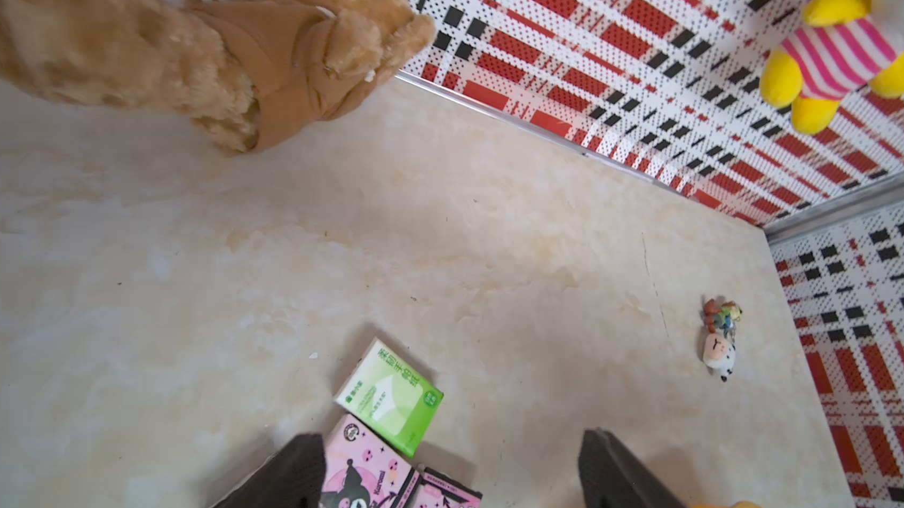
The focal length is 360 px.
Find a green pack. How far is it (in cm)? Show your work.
Position in the image: (390, 396)
Endpoints: (355, 368), (428, 425)
Size in pixels = √((428 - 355)² + (425 - 368)²) = 93 px
Real size ≈ 7.2 cm
Distance from the camera = focal length × real size / size in pixels = 360 × 7.2 / 93 = 27.9 cm
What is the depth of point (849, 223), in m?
0.67
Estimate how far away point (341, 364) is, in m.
0.30
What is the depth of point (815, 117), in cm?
38.3
